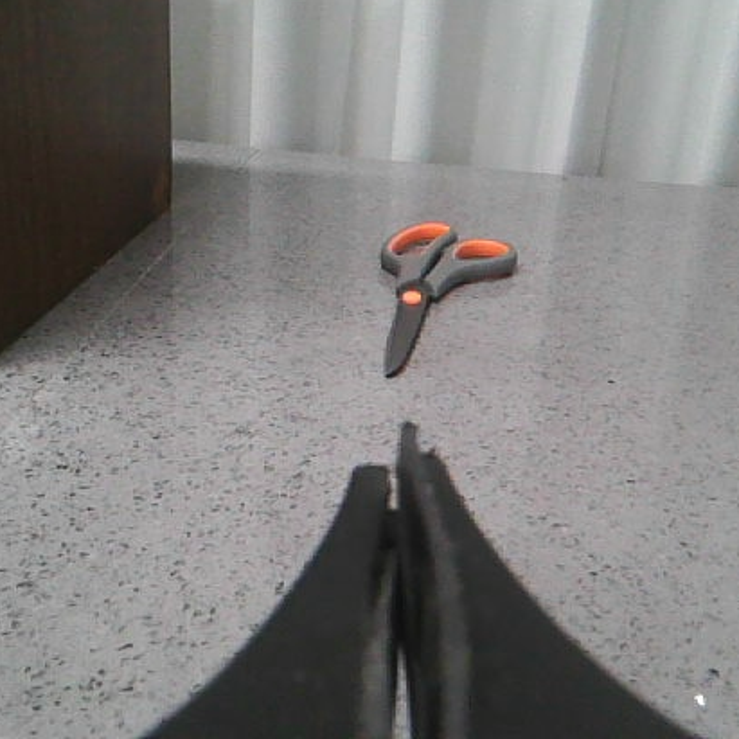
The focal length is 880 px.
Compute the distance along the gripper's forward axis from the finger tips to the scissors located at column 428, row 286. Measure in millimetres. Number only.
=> 342
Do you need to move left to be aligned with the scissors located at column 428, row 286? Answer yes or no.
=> no
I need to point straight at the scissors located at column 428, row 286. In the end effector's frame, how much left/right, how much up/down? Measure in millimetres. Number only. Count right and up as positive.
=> [17, -94]
